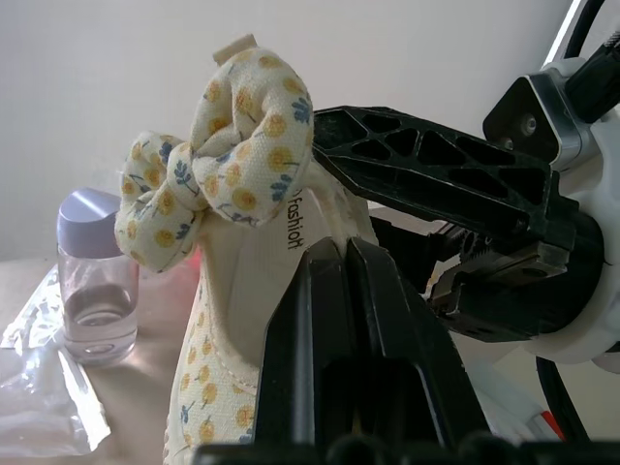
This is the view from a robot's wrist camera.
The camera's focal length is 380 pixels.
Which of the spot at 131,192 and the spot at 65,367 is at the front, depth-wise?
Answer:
The spot at 131,192 is nearer.
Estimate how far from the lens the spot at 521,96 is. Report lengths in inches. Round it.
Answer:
Roughly 5 inches from the viewpoint.
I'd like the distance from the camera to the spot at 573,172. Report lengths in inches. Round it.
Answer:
That's 5 inches.
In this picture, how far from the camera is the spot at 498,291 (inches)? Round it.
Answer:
I'd estimate 5 inches.
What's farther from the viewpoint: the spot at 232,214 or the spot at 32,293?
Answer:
That would be the spot at 32,293.
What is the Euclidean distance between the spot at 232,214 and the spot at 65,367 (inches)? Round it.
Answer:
It's about 11 inches.
